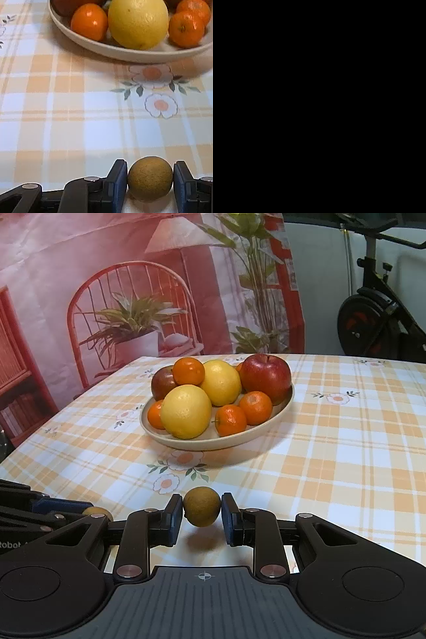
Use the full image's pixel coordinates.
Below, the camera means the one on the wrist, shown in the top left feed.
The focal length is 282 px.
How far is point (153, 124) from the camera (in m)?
0.212
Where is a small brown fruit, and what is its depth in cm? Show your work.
Pixel: (150, 178)
Opposite edges: (150, 156), (150, 202)
Size in pixels = 202 - 156 = 46 px
Actual size ~ 2.5 cm
Depth = focal length * actual size / size in pixels = 282 * 2.5 / 46 = 15.3 cm
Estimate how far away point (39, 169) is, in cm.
17.2
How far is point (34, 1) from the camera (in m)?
0.310
